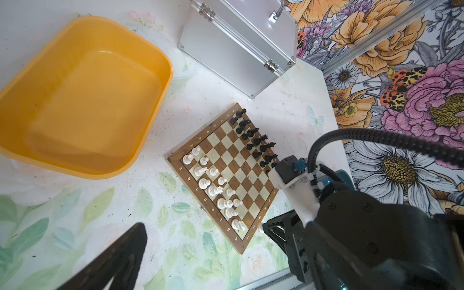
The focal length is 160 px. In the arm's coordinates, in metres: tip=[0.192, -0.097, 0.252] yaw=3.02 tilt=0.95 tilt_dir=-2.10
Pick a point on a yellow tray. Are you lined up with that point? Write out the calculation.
Yellow tray: at (81, 101)
Spot straight below the gripper: (159, 217)
Error right in the picture ≈ -0.151 m
Error up in the picture ≈ 0.176 m
Picture right, in the arm's axes = (cos(yaw), sin(yaw)) = (cos(3.02), sin(3.02)) = (-0.993, 0.121)
Picture up, in the arm's axes = (-sin(yaw), cos(yaw)) = (-0.121, -0.993)
Move = error right × picture right + error up × picture up = -0.151 × (-0.993, 0.121) + 0.176 × (-0.121, -0.993) = (0.129, -0.193) m
New position = tip + move = (0.192, -0.097) + (0.129, -0.193) = (0.321, -0.290) m
Distance to move = √(0.129² + (-0.193)²) = 0.232 m
Lined up (within 0.02 m)? 0.232 ≥ 0.02, so no
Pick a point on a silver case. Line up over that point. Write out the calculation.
Silver case: at (234, 43)
Spot straight below the gripper: (159, 217)
Error right in the picture ≈ 0.102 m
Error up in the picture ≈ 0.340 m
Picture right, in the arm's axes = (cos(yaw), sin(yaw)) = (cos(3.02), sin(3.02)) = (-0.993, 0.121)
Picture up, in the arm's axes = (-sin(yaw), cos(yaw)) = (-0.121, -0.993)
Move = error right × picture right + error up × picture up = 0.102 × (-0.993, 0.121) + 0.340 × (-0.121, -0.993) = (-0.142, -0.325) m
New position = tip + move = (0.192, -0.097) + (-0.142, -0.325) = (0.050, -0.422) m
Distance to move = √((-0.142)² + (-0.325)²) = 0.355 m
Lined up before moving (within 0.02 m)? 0.355 ≥ 0.02, so no
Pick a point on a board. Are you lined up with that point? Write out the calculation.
Board: at (223, 146)
Spot straight below the gripper: (159, 217)
Error right in the picture ≈ 0.120 m
Error up in the picture ≈ 0.139 m
Picture right, in the arm's axes = (cos(yaw), sin(yaw)) = (cos(3.02), sin(3.02)) = (-0.993, 0.121)
Picture up, in the arm's axes = (-sin(yaw), cos(yaw)) = (-0.121, -0.993)
Move = error right × picture right + error up × picture up = 0.120 × (-0.993, 0.121) + 0.139 × (-0.121, -0.993) = (-0.136, -0.124) m
New position = tip + move = (0.192, -0.097) + (-0.136, -0.124) = (0.056, -0.221) m
Distance to move = √((-0.136)² + (-0.124)²) = 0.184 m
Lined up (within 0.02 m)? 0.184 ≥ 0.02, so no
